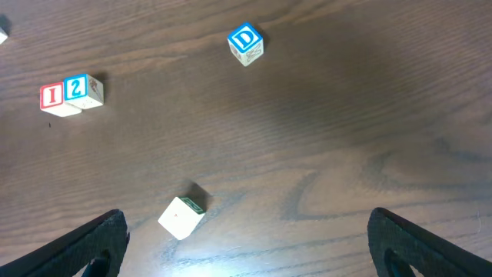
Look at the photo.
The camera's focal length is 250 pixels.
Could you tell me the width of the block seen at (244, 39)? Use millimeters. 35
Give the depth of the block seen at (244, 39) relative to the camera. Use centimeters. 27.6
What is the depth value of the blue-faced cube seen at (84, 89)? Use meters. 0.285
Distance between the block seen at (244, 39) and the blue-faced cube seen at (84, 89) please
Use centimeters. 19.2
